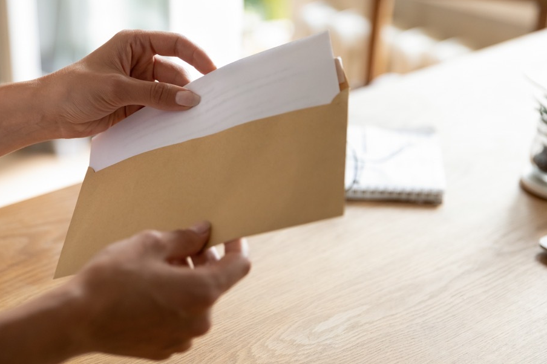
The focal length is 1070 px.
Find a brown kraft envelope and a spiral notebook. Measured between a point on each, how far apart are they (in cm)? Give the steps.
Brown kraft envelope: pixel (218, 183), depth ≈ 79.0 cm
Spiral notebook: pixel (394, 165), depth ≈ 106.7 cm
Difference across the image ≈ 18.1 cm
Depth difference = 106.7 - 79.0 = 27.7 cm
Total distance = sqrt(difference across the image^2 + depth difference^2) = sqrt(18.1^2 + 27.7^2) = 33.1 cm
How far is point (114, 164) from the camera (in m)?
0.87
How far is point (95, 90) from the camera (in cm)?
89.9
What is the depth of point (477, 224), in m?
0.99
